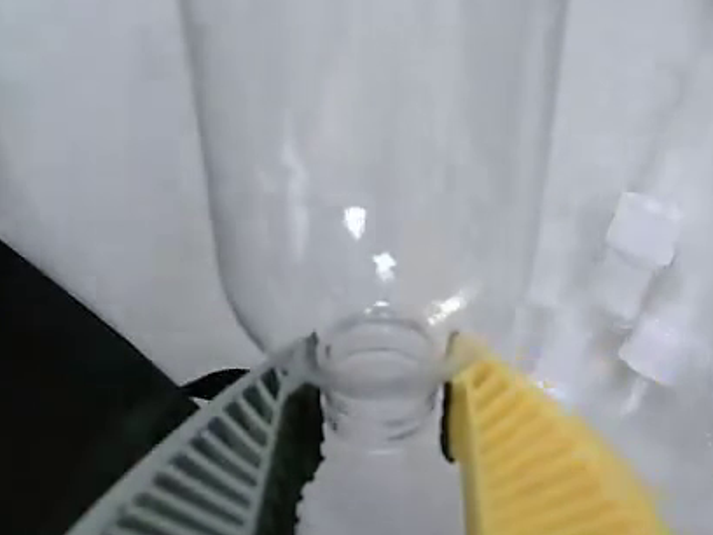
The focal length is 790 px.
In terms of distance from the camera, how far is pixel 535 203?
0.235m

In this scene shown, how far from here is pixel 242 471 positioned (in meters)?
0.083

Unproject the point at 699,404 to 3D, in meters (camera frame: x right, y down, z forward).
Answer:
(0.116, 0.046, 0.261)

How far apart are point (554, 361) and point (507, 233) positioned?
0.080 meters

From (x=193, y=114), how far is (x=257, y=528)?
26.1cm

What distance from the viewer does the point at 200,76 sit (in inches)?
12.26

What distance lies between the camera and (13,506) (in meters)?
0.315

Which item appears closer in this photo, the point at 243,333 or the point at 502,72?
the point at 502,72

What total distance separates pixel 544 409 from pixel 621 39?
19.1cm

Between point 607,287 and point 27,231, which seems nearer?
point 607,287

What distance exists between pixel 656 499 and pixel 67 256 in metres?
0.262

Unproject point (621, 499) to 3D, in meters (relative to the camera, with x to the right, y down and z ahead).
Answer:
(0.026, 0.023, 0.076)

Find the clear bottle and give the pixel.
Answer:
(371, 90)

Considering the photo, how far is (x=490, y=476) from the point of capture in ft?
0.275

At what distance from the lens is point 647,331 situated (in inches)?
10.25

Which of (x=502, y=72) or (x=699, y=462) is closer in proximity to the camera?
(x=502, y=72)

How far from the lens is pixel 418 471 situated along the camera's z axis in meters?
0.311

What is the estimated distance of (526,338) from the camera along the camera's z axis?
0.280 meters
